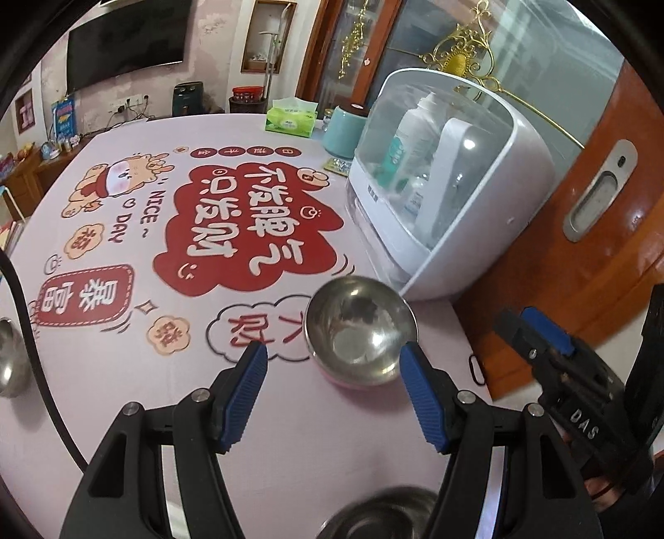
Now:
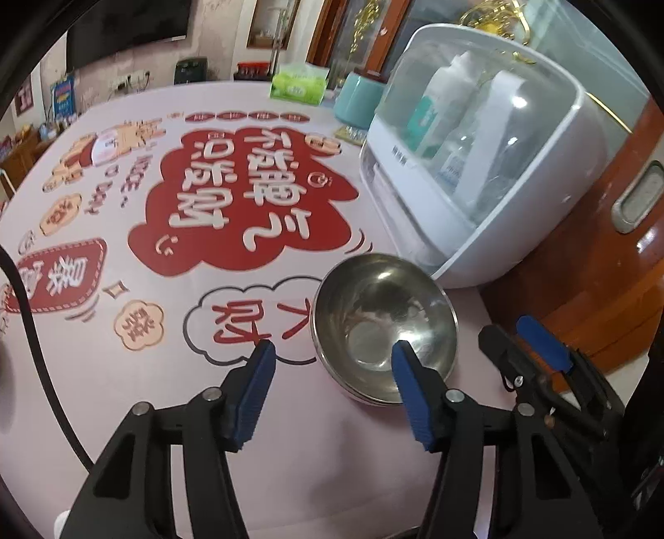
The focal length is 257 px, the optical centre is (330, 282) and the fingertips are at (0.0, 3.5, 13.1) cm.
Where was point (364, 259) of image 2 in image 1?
[340, 281]
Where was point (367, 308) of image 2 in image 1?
[346, 318]
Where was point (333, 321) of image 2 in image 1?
[320, 328]
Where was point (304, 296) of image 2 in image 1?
[299, 310]
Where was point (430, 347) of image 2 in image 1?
[394, 346]
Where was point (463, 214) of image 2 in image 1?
[420, 241]
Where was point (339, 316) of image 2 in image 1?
[324, 325]
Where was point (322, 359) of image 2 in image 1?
[314, 357]
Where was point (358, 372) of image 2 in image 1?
[342, 366]
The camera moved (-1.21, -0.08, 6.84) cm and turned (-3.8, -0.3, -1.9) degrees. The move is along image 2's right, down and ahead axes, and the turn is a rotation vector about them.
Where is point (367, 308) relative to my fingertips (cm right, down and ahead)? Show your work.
In image 1: (346, 318)
Lens distortion: small
With the camera's turn undone = (346, 318) rotated by (3.8, 0.3, 1.9) degrees = (346, 301)
Disparity in x = 346 - 367 = -21 px
Pixels from centre = 346 - 330 = 16 px
Depth = (focal length * move right - pixels from centre * move ahead) / disparity = (257 * (-1.21) - 16 * 6.84) / (-21) = (-310.97 - 109.44) / (-21) = -420.41 / (-21) = 20.0 cm
Right of the camera = (x - centre x) * depth / focal length = (367 - 330) * 20.0 / 257 = 2.9 cm
Down from the camera = (y - centre y) * depth / focal length = (308 - 282) * 20.0 / 257 = 2.0 cm
Offset = (right, down, depth) - fingertips = (2.9, 2.0, 20.0) - (0.0, 3.5, 13.1) = (2.9, -1.5, 6.9) cm
Between the fingers? no
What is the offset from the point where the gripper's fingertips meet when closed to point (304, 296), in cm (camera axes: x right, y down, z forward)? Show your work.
In image 1: (299, 310)
Lens distortion: small
With the camera's turn undone = (299, 310) rotated by (3.8, 0.3, 1.9) degrees = (300, 292)
Disparity in x = 300 - 304 = -4 px, too small to triangulate
Estimated depth ~ 24.3 cm
Right of the camera = (x - centre x) * depth / focal length = (304 - 330) * 24.3 / 257 = -2.5 cm
Down from the camera = (y - centre y) * depth / focal length = (296 - 282) * 24.3 / 257 = 1.3 cm
Offset = (right, down, depth) - fingertips = (-2.5, 1.3, 24.3) - (0.0, 3.5, 13.1) = (-2.5, -2.2, 11.2) cm
Between the fingers? no
